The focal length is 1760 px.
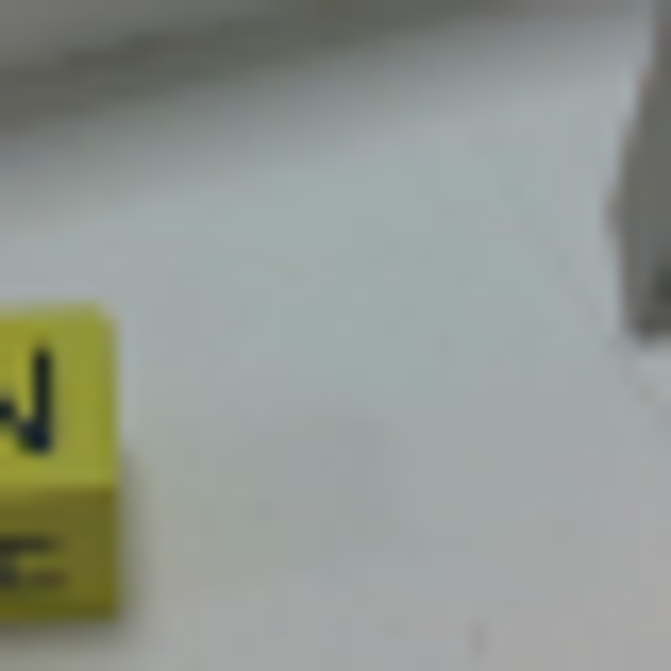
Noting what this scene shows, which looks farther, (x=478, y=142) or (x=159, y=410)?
(x=478, y=142)

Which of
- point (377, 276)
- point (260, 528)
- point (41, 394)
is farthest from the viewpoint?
point (377, 276)

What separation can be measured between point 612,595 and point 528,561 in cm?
1.4

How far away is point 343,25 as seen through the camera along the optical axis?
1.219 ft

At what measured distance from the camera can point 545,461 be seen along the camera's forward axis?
30.2cm

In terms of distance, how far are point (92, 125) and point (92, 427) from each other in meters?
0.108

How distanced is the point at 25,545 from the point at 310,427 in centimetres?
6.3

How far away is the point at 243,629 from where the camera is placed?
0.910 ft

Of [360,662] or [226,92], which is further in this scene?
[226,92]

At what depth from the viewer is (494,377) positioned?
0.313m

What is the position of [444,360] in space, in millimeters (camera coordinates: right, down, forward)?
(19, 4, 315)

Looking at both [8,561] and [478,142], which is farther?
[478,142]

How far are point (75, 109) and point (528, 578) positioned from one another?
0.440 ft

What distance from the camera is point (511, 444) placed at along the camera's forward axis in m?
0.304

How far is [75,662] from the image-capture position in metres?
0.272

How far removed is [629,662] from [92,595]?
8.3 cm

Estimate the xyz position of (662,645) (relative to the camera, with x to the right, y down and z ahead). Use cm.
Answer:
(5.1, 4.8, 28.0)

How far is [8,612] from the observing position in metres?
0.271

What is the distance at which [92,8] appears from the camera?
1.158ft

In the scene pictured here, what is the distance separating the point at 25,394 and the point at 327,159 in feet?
0.348

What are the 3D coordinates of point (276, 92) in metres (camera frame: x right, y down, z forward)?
(-0.012, -0.050, 0.357)

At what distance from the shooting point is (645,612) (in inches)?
11.18

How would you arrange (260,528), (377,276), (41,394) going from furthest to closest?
(377,276), (260,528), (41,394)
